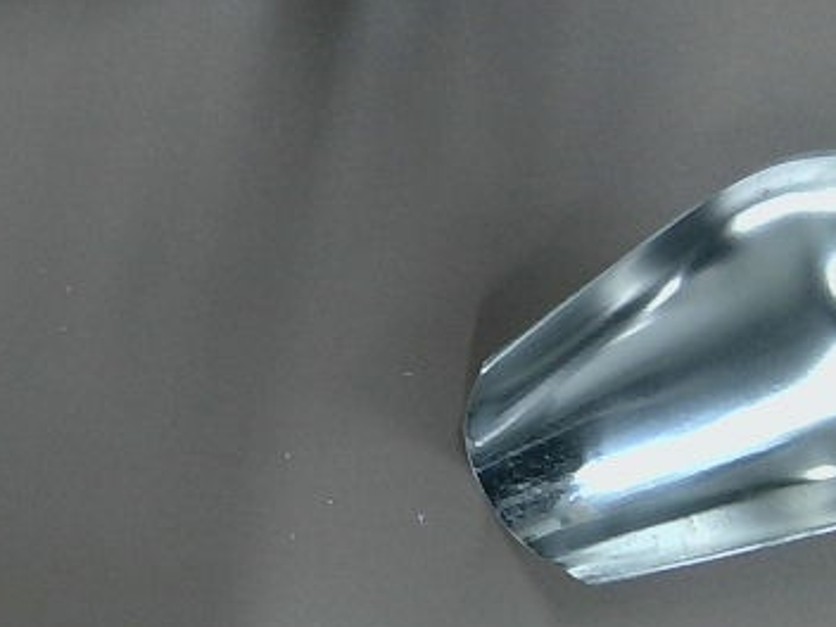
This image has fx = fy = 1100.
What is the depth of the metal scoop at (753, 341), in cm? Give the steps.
Real span ≈ 9.4 cm
Opposite edges: (719, 193), (799, 538)
Span in pixels = √((799 − 719)² + (538 − 193)²) = 354 px
Distance from the camera = focal length × real span / span in pixels = 1100 × 9.4 / 354 = 29.2 cm
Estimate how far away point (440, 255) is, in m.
0.331
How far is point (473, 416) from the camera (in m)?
0.324
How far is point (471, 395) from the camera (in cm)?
32.8
